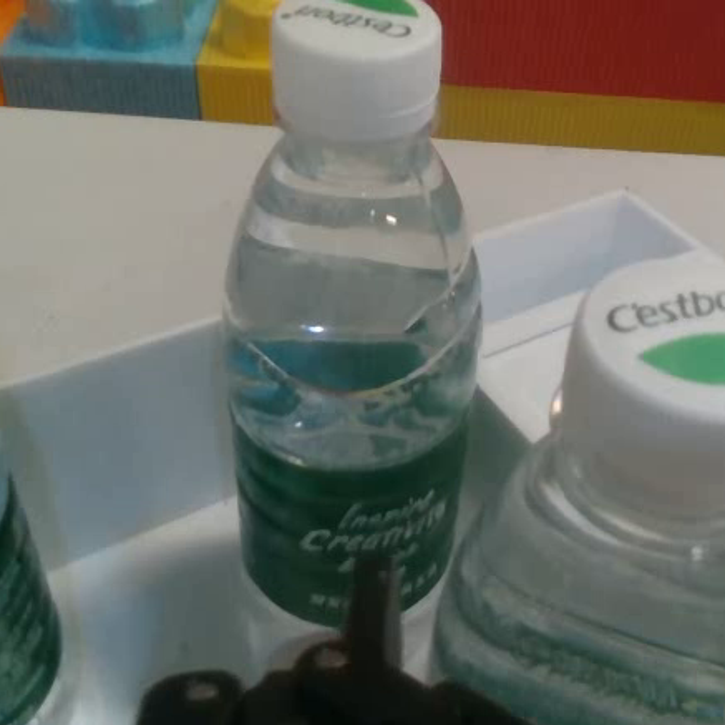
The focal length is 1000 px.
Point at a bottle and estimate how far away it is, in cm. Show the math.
Pixel: (352, 294)
Opposite edges: (224, 316), (480, 316)
Size in the image = 480 - 224 = 256 px
Real size ≈ 5.7 cm
Depth = focal length · real size / size in the image = 1000 · 5.7 / 256 = 22.3 cm
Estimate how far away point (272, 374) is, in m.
0.217
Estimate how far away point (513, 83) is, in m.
0.787
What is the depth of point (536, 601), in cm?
14.5
